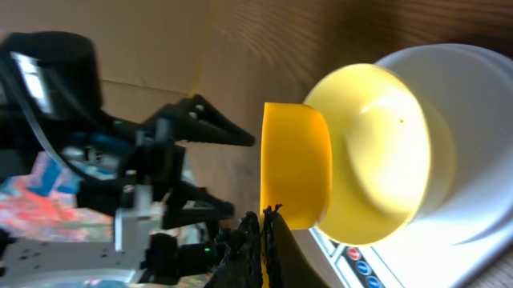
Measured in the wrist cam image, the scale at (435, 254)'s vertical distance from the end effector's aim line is 6.9cm down.
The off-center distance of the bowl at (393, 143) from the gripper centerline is 9.8cm right.
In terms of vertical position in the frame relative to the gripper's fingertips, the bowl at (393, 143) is further up.
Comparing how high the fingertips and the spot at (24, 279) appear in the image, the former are higher.
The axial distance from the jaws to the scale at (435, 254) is 5.5cm.
